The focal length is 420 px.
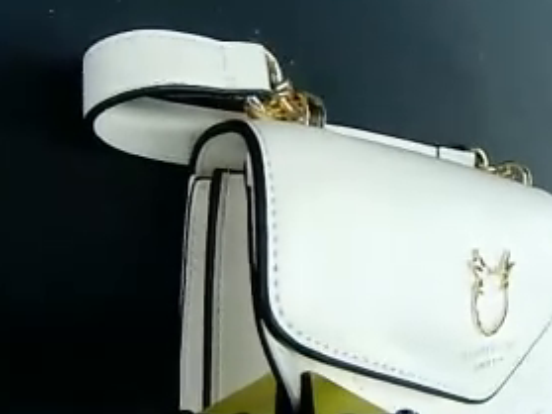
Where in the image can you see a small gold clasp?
(489, 290)

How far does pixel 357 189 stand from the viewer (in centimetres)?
11.1

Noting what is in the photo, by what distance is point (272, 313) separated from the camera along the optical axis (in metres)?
0.094

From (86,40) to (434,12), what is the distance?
19.9 centimetres

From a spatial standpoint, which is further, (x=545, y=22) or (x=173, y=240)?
(x=545, y=22)

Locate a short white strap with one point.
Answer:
(183, 70)

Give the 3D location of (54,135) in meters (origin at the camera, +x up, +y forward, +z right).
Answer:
(0.022, 0.114, -0.067)

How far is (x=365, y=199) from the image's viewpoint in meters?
0.112

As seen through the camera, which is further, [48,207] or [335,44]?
[335,44]

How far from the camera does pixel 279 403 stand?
91 mm

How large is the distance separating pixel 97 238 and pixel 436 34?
21.2 cm

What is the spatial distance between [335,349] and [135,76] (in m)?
0.092

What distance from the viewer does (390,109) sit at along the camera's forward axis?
0.192 metres

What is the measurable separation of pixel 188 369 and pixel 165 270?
0.032 metres

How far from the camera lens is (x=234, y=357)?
11.2 cm

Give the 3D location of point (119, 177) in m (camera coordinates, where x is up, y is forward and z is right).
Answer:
(0.010, 0.124, -0.049)

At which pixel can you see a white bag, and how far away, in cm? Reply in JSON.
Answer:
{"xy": [394, 282], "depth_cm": 11.4}

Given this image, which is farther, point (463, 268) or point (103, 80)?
point (463, 268)

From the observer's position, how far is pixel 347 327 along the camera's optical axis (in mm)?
104

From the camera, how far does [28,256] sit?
107mm
